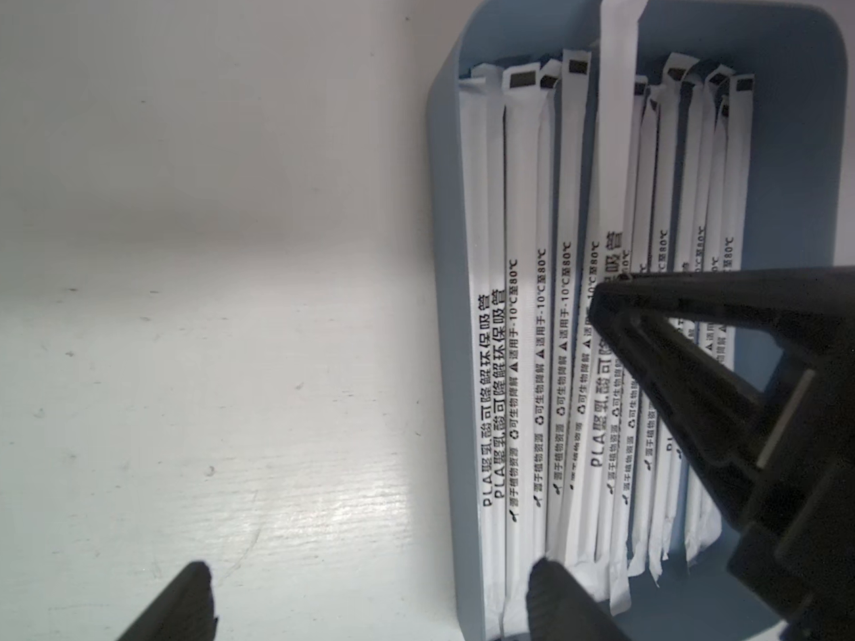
Robot, is the smooth grey-blue storage box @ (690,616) under 0.4 meters from your finger tips? Answer yes or no. Yes
